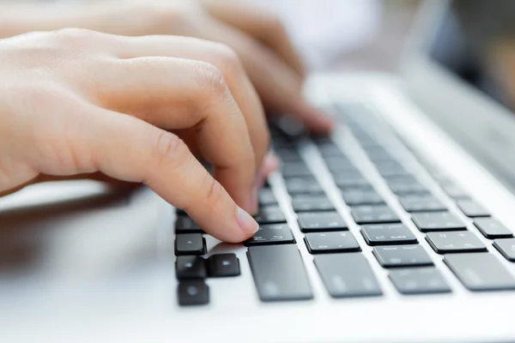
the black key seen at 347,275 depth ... 9.6 in
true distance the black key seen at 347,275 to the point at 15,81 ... 4.4 in
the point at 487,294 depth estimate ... 9.4 in
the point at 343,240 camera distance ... 10.5 in
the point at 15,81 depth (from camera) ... 9.9 in
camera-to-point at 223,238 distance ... 10.4 in
